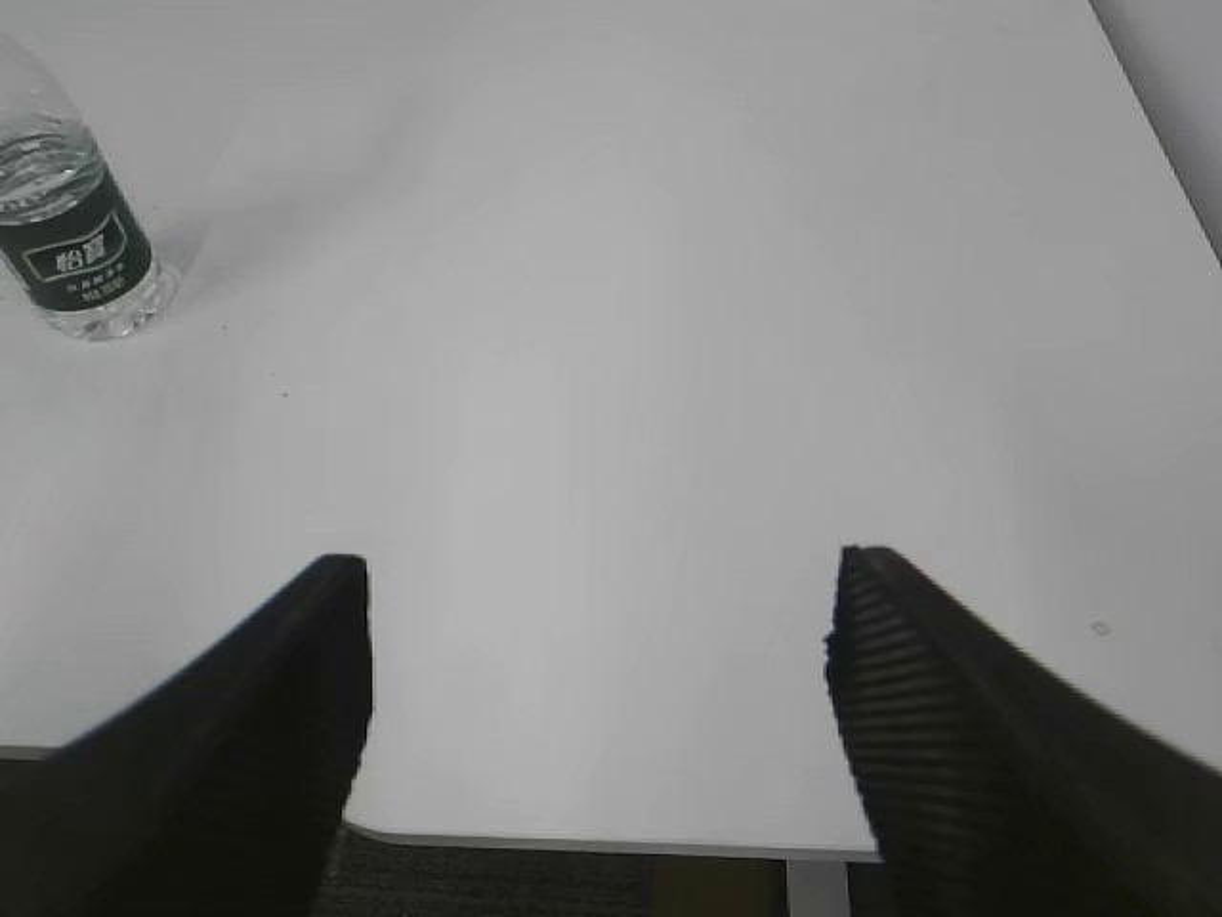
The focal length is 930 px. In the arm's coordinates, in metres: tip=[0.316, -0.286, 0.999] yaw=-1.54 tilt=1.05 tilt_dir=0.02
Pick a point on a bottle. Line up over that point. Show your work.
Bottle: pixel (73, 243)
Spot straight below the gripper: below the picture
Error right in the picture ≈ -0.207 m
Error up in the picture ≈ 0.238 m
Picture right, in the arm's axes = (cos(yaw), sin(yaw)) = (cos(-1.54), sin(-1.54)) = (0.031, -1.000)
Picture up, in the arm's axes = (-sin(yaw), cos(yaw)) = (1.000, 0.031)
Move = error right · picture right + error up · picture up = -0.207 · (0.031, -1.000) + 0.238 · (1.000, 0.031) = (0.232, 0.214) m
Target = tip + move = (0.316, -0.286) + (0.232, 0.214) = (0.548, -0.072) m
Distance to move = √(0.232² + 0.214²) = 0.316 m
Lined up already (within 0.02 m)? 0.316 ≥ 0.02, so no
